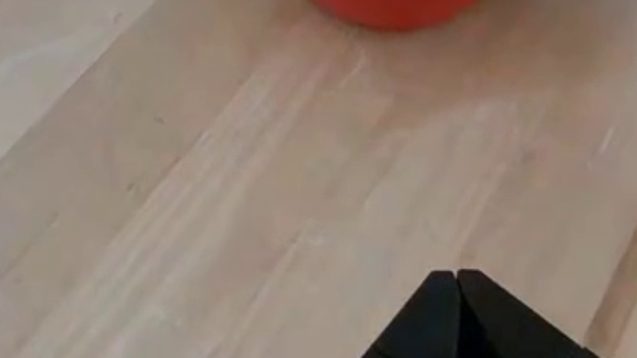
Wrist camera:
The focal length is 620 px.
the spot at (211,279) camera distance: 19 centimetres
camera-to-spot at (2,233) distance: 20 centimetres
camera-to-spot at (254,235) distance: 20 centimetres
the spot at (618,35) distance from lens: 22 centimetres
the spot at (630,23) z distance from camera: 23 centimetres
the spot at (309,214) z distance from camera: 20 centimetres
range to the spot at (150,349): 18 centimetres
